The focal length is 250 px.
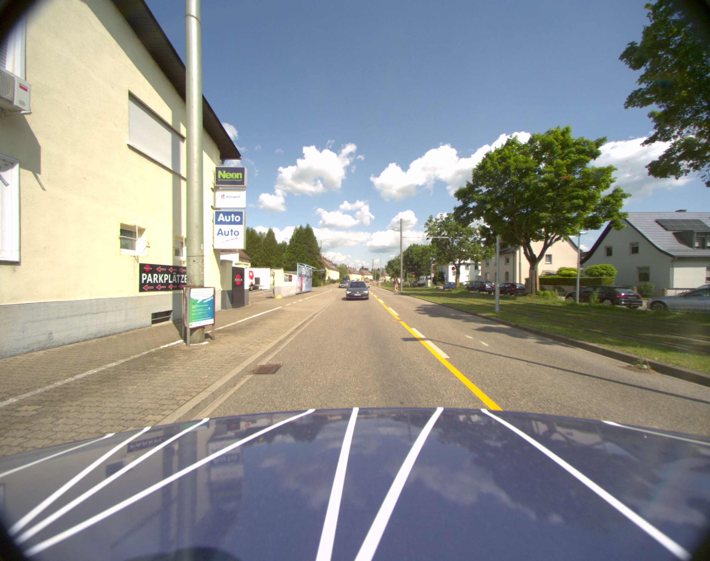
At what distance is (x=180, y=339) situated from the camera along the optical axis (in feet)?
19.4

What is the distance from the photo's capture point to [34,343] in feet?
15.3

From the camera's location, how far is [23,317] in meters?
4.49

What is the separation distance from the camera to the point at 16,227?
442 cm

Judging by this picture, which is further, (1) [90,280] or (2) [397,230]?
(2) [397,230]

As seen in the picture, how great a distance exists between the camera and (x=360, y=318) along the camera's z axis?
10.8 metres

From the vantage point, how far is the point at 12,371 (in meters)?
4.14

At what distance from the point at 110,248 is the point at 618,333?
14.8 m

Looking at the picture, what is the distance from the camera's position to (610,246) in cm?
2870

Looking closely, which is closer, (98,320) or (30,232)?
(30,232)

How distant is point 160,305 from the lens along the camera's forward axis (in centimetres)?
759

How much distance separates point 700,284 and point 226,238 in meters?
39.4

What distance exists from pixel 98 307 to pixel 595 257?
43.1 meters

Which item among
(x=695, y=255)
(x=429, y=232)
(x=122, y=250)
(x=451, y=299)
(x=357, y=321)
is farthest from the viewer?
(x=429, y=232)

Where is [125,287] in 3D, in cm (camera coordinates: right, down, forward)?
(-602, 10, 651)

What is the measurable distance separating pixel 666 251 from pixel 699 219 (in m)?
9.22

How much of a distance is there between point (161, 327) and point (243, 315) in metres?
3.29

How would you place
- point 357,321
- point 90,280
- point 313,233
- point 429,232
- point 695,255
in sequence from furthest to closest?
point 313,233 > point 429,232 > point 695,255 > point 357,321 > point 90,280

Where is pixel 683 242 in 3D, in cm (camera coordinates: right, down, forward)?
(3172, -401, 2422)

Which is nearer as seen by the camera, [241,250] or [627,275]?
[241,250]

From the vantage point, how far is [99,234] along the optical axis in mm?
5851

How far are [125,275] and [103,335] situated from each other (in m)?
1.55

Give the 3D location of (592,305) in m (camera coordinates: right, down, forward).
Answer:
(13.78, 1.26, 14.54)
